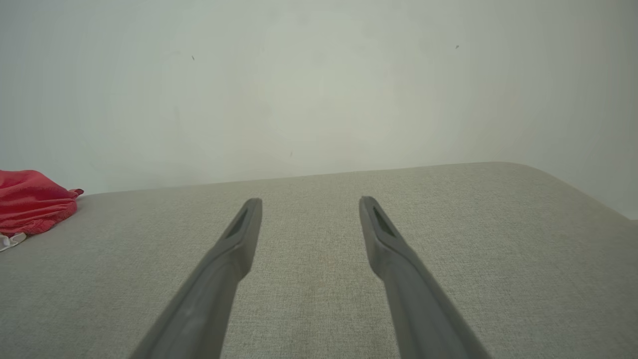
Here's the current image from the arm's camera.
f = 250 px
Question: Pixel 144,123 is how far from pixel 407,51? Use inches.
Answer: 25.9 inches.

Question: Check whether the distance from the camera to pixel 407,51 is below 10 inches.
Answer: No.

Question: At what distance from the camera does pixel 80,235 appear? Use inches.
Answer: 14.0 inches.

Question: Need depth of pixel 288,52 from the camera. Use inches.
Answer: 20.7 inches.

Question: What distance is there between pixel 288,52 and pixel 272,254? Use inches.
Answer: 18.0 inches.

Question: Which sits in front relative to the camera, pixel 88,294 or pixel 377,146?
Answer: Pixel 88,294.

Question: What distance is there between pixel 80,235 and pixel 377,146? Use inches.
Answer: 23.3 inches.

